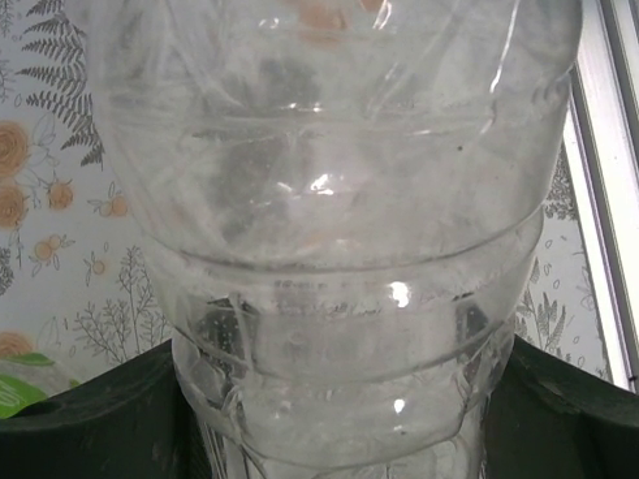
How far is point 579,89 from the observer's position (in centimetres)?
31.3

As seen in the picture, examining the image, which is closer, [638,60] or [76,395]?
[76,395]

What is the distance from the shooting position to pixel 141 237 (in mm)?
344

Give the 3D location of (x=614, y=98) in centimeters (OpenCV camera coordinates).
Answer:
(18.5, -8.8, 30.8)

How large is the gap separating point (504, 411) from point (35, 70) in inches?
15.43

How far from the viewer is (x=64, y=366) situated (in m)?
0.323

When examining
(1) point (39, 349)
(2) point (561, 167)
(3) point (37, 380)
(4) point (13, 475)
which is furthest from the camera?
(1) point (39, 349)

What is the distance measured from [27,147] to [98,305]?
123 mm

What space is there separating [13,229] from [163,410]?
326 mm

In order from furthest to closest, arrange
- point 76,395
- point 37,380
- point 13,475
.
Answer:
1. point 37,380
2. point 76,395
3. point 13,475

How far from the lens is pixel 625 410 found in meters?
0.070

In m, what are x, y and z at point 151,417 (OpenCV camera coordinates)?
(-0.027, 0.029, 0.084)

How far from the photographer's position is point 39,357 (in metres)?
0.312

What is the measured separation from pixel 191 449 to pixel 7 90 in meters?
0.362

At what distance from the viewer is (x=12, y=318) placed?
35.0 cm

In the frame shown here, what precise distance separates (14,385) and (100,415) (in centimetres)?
23.8

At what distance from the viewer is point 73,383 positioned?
0.308m

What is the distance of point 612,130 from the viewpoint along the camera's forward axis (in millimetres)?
306

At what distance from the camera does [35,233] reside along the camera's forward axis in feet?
1.166

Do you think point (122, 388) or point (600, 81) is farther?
point (600, 81)

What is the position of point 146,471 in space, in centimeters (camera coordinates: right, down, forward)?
(-2.7, 3.7, 8.1)

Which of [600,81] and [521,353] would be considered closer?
[521,353]

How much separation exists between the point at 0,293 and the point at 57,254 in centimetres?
4.8
